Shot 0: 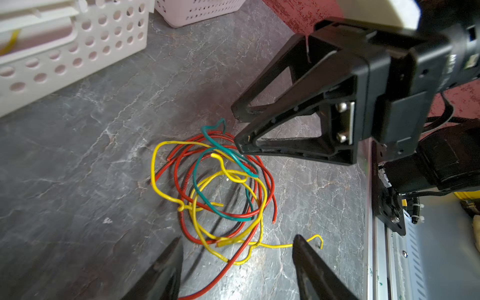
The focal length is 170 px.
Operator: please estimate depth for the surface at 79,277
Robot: about 4.6 inches
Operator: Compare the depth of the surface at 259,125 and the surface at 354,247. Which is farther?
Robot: the surface at 354,247
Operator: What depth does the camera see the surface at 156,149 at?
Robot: about 6.3 inches
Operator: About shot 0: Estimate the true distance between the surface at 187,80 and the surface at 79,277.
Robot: about 8.3 inches
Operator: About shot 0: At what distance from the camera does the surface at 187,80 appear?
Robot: about 9.1 inches
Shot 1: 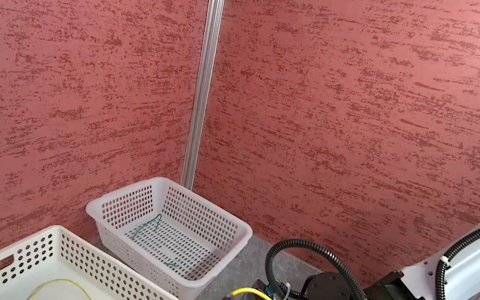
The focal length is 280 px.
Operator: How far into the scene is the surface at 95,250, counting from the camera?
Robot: about 22.3 inches
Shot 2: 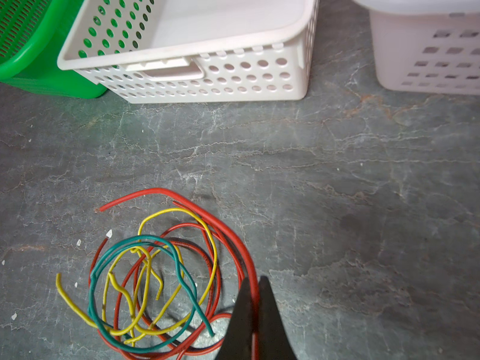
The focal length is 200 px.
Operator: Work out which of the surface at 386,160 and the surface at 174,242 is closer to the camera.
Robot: the surface at 386,160
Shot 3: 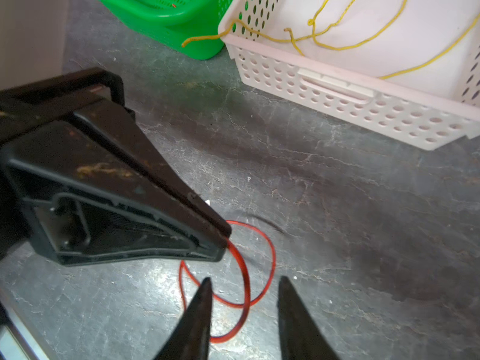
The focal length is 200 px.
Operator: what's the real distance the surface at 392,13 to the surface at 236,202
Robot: about 12.0 inches
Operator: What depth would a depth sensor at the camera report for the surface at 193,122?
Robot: about 11.1 inches
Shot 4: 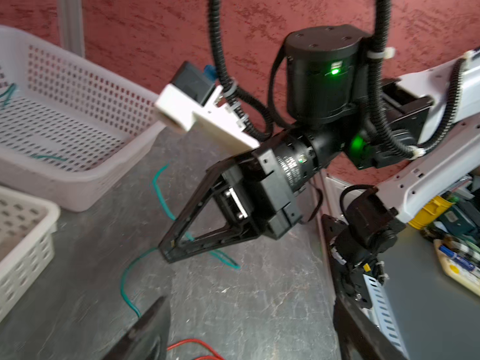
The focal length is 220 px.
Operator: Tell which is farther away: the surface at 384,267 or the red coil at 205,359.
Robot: the surface at 384,267
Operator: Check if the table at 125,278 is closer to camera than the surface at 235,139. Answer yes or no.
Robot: no
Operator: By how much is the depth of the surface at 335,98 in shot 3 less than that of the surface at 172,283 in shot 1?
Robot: 13.6 inches
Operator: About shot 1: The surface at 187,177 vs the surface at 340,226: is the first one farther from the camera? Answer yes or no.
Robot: yes
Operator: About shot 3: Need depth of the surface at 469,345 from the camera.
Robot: about 6.9 inches
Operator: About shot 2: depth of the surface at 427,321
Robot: about 4.9 inches
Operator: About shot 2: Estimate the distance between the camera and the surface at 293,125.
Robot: about 7.5 inches
